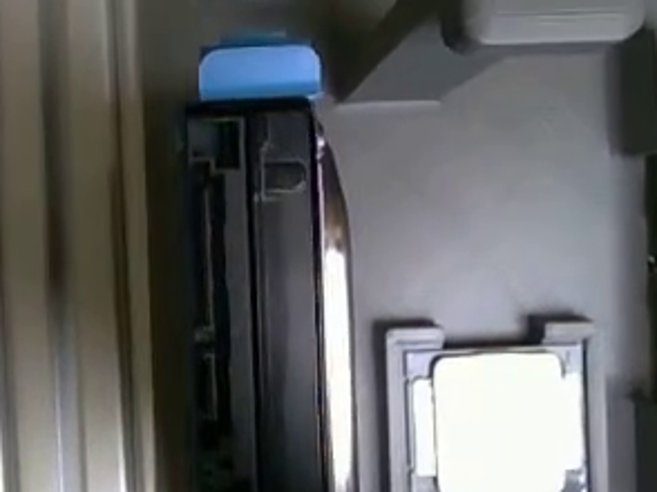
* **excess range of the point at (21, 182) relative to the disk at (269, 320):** 144 millimetres
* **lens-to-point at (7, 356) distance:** 270 millimetres
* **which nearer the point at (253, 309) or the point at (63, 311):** The point at (253, 309)
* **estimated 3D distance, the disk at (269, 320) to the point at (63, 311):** 166 millimetres
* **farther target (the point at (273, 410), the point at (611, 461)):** The point at (611, 461)
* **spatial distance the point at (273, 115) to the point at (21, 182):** 172 millimetres
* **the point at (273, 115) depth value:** 121 millimetres
